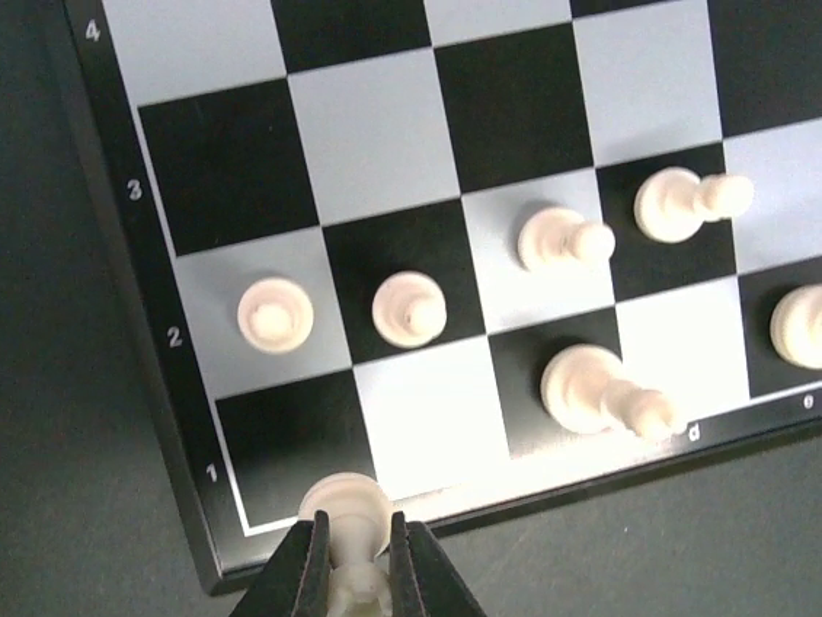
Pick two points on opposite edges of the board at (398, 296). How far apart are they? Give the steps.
True span ≈ 15.3 cm
Endpoints: (127, 296), (781, 296)
Span in pixels = 781 - 127 = 654 px
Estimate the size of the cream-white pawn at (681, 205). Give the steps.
True span ≈ 2.3 cm
Endpoints: (635, 205), (749, 205)
Span in pixels = 749 - 635 = 114 px
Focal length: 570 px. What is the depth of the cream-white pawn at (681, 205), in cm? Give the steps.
Distance from the camera = focal length × true span / span in pixels = 570 × 2.3 / 114 = 11.5 cm
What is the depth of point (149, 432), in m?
0.140
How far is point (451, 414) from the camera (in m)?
0.132
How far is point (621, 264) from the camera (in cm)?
13.1
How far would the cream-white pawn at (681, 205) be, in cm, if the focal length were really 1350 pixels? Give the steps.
Distance from the camera = focal length × true span / span in pixels = 1350 × 2.3 / 114 = 27.2 cm
